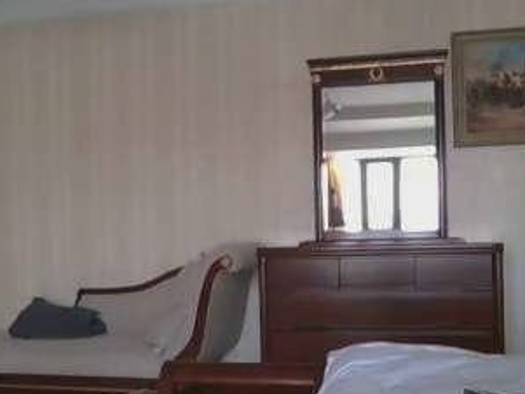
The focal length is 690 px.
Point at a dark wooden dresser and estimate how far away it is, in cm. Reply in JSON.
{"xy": [332, 297], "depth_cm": 317.3}
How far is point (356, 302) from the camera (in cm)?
315.2
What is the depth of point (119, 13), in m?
3.82
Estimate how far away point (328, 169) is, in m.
3.56
